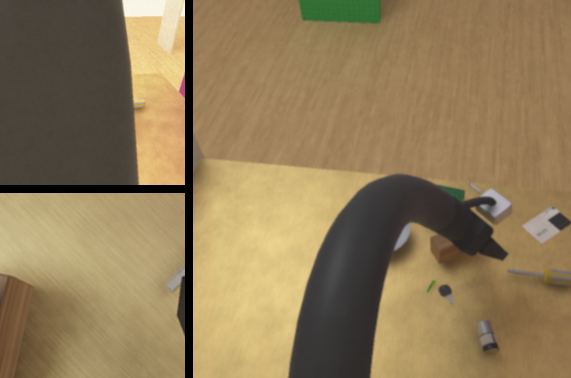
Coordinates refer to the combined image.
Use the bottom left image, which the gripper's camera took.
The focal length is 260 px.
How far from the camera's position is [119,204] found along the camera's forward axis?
161mm

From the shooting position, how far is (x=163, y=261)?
0.515ft

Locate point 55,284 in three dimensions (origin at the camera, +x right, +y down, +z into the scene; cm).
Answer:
(-2.2, -0.1, 15.5)

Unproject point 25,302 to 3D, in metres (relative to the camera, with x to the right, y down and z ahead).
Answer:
(-0.035, 0.009, 0.141)

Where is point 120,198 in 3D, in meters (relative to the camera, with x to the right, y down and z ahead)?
(0.018, -0.056, 0.161)

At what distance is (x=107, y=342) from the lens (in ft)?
0.50

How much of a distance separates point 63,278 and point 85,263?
1.6cm

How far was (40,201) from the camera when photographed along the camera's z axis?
16.1 centimetres

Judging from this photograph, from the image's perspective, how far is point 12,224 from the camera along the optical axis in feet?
0.52

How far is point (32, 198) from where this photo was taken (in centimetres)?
16.1

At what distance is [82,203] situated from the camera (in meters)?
0.16

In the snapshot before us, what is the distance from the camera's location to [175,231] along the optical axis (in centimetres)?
15.9

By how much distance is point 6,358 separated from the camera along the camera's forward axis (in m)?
0.13
